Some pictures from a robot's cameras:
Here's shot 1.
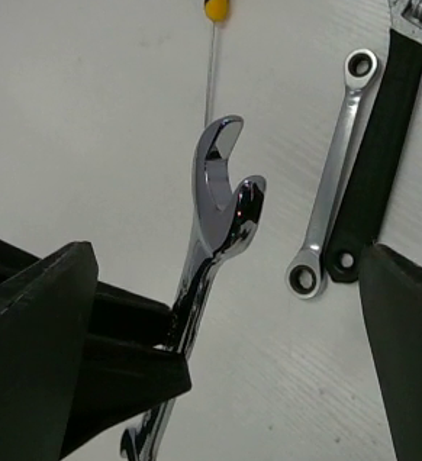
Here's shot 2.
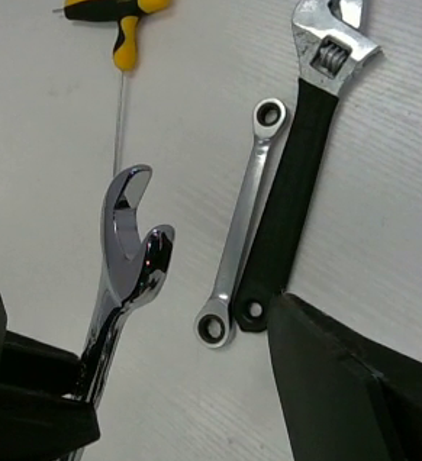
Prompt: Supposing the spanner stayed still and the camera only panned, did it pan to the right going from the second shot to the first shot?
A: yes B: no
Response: B

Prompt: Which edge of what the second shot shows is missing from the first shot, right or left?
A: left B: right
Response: B

